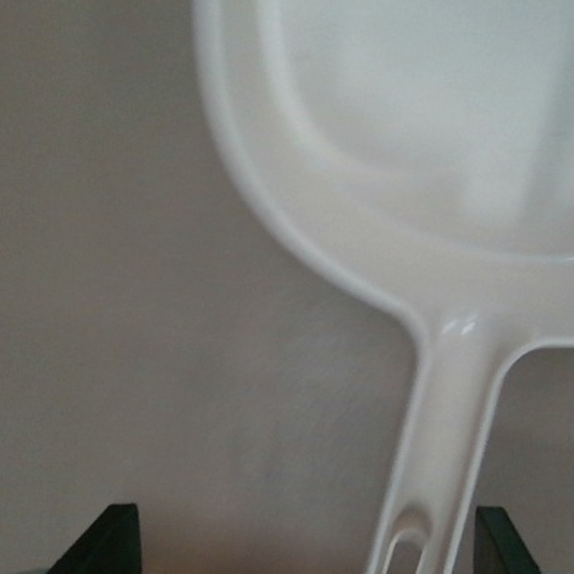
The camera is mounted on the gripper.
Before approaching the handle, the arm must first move 66 mm right and 40 mm up.
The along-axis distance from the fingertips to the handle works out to 95 mm.
